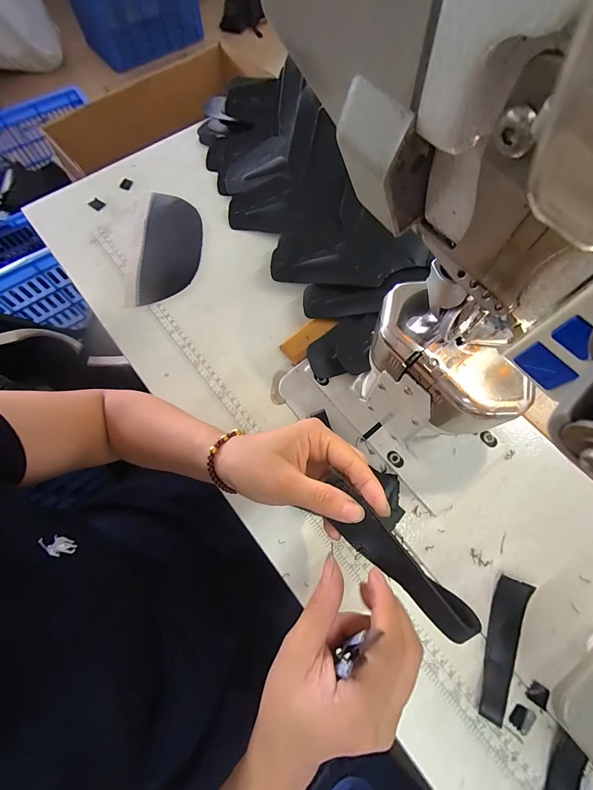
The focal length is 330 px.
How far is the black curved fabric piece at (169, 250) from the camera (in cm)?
44.6
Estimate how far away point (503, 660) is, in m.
0.288
